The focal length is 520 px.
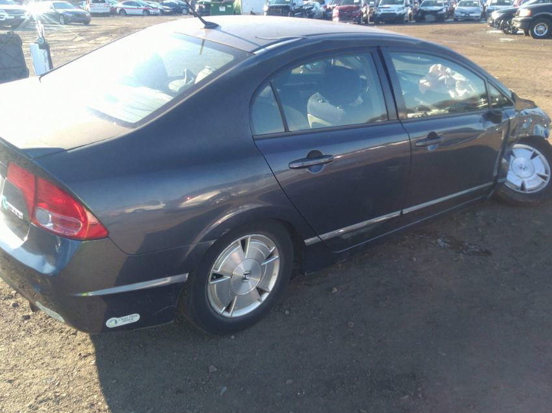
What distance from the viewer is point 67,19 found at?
33022mm

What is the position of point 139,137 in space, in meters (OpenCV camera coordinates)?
(-0.67, -0.34, 2.51)

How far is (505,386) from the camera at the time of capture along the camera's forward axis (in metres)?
2.74

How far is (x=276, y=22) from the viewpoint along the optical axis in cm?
373

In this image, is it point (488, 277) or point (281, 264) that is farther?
point (488, 277)

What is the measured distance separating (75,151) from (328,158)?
4.63 ft

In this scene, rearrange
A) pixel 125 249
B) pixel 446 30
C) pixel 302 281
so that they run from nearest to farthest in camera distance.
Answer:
1. pixel 125 249
2. pixel 302 281
3. pixel 446 30

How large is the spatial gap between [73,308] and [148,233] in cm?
51

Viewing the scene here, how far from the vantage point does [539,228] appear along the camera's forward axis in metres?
4.45

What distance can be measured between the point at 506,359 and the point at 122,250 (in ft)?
7.17

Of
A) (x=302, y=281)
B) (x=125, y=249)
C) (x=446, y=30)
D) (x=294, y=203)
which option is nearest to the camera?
(x=125, y=249)

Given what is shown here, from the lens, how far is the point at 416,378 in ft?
9.14

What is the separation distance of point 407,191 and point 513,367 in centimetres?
131

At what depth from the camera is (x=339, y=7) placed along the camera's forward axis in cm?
3267

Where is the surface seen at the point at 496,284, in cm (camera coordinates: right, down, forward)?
(155, 55, 363)

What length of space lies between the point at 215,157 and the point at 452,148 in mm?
1986

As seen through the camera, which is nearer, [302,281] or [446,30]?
[302,281]

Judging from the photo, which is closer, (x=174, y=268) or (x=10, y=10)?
(x=174, y=268)

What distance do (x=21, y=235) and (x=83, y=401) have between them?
0.88 m

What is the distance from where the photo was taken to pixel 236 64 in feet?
9.53

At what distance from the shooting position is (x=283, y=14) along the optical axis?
3215 cm

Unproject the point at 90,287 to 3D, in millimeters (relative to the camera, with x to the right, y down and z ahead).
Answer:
(-868, 378, 2432)

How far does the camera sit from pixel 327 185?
3.11m
